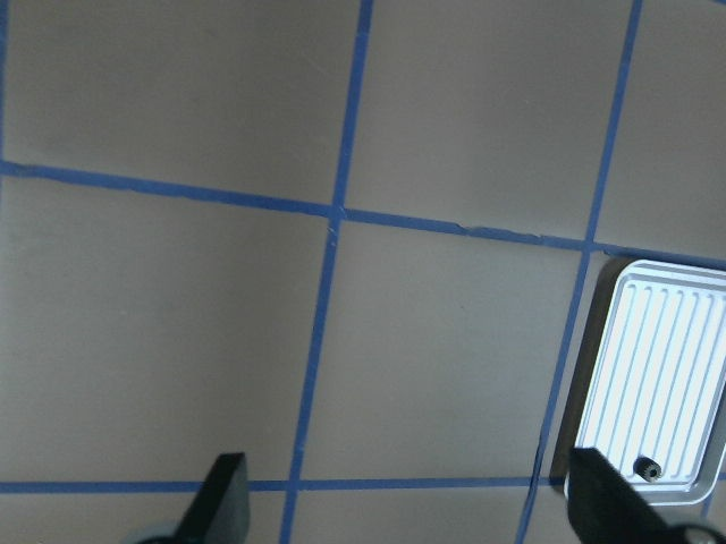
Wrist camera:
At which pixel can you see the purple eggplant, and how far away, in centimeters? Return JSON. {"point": null, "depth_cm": null}
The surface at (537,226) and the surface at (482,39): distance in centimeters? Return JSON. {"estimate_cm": 16.4}
